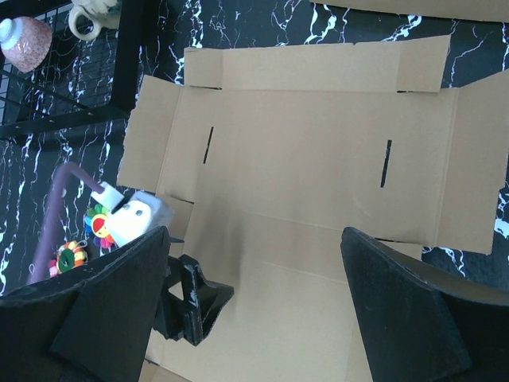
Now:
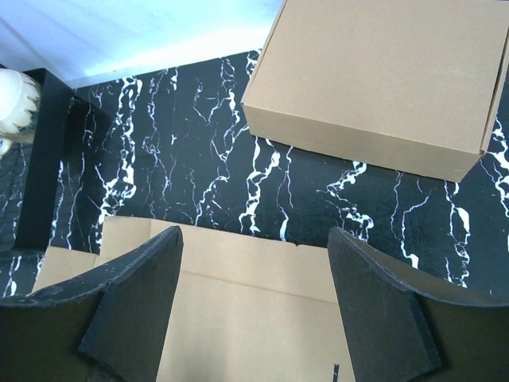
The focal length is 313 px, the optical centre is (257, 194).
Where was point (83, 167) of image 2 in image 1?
[158, 48]
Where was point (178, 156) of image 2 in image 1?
[242, 29]
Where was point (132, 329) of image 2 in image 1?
on the gripper
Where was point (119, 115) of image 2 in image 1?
[189, 0]
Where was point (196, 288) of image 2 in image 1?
[256, 136]
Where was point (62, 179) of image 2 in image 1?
[141, 60]
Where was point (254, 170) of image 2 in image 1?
[311, 34]
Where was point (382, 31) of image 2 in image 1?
out of view
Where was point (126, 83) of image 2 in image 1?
out of view
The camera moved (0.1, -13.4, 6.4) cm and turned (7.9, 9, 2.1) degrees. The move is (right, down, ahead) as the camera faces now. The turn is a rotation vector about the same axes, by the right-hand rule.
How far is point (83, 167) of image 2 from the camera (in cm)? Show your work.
Same point in image 1: (158, 48)
Lens distortion: small
With the camera's turn undone = (158, 48) rotated by (-7.9, -9, -2.1) degrees = (103, 95)
Disparity in y = 95 - 167 = -72 px
Pixels from centre = 95 - 194 = -99 px
Depth = (focal length * move down - pixels from centre * move ahead) / disparity = (313 * (-13.4) - (-99) * 6.4) / (-72) = (-4194.2 - (-633.6)) / (-72) = -3560.6 / (-72) = 49.5 cm
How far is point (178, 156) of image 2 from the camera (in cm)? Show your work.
Same point in image 1: (242, 29)
Lens distortion: small
With the camera's turn undone = (242, 29) rotated by (-7.9, -9, -2.1) degrees = (189, 80)
Disparity in y = 80 - 156 = -76 px
Pixels from centre = 80 - 194 = -114 px
Depth = (focal length * move down - pixels from centre * move ahead) / disparity = (313 * (-13.4) - (-114) * 6.4) / (-76) = (-4194.2 - (-729.6)) / (-76) = -3464.6 / (-76) = 45.6 cm
